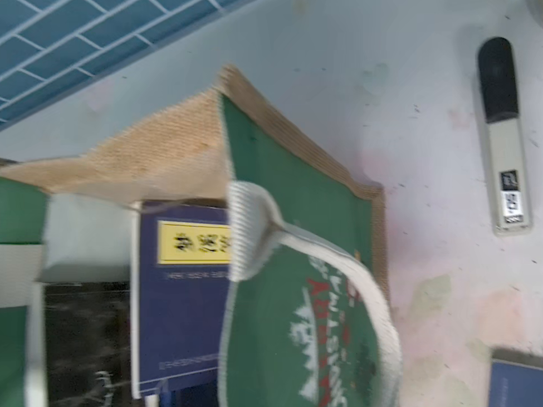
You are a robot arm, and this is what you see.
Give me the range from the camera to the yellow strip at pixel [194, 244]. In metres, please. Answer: 0.300 metres
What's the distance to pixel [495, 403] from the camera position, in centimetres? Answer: 28.3 centimetres
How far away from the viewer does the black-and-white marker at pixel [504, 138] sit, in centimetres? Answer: 28.6 centimetres
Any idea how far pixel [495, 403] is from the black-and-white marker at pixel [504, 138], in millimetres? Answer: 209 millimetres
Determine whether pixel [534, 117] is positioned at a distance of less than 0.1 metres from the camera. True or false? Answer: false
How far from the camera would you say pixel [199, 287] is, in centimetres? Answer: 29.6 centimetres
